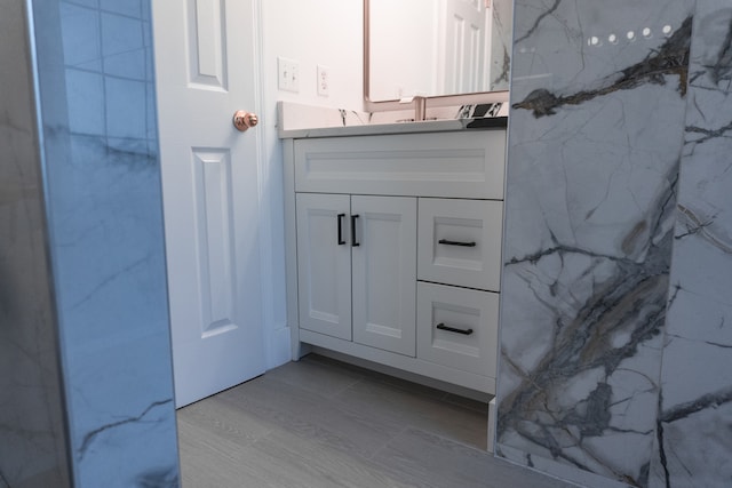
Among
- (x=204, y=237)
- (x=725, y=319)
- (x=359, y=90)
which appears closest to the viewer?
(x=725, y=319)

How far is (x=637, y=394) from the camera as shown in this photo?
1121 millimetres

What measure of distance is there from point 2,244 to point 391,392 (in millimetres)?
1278

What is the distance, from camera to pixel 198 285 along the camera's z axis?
165 centimetres

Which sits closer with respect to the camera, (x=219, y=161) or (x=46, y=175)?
(x=46, y=175)

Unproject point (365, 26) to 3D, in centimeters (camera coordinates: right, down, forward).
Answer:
(0, -92, 220)

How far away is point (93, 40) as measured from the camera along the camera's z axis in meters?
0.60

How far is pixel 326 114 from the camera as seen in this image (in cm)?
205

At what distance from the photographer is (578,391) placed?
1195 mm

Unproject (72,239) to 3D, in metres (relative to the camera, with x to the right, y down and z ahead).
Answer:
(-0.34, -0.01, 0.61)

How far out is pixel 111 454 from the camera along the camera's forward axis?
67 cm

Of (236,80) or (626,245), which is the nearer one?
(626,245)

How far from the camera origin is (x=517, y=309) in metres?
1.25

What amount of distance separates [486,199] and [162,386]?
3.38ft

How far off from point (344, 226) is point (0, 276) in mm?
1131

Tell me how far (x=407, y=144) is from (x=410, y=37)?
81 cm

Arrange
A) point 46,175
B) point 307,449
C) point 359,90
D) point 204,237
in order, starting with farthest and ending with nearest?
point 359,90, point 204,237, point 307,449, point 46,175

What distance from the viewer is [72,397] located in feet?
2.04

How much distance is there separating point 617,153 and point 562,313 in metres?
0.38

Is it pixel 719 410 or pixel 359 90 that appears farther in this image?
pixel 359 90

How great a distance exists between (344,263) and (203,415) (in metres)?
0.67

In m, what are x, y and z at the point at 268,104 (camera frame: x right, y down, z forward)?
(-0.34, -0.49, 1.81)

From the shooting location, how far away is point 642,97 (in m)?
1.04
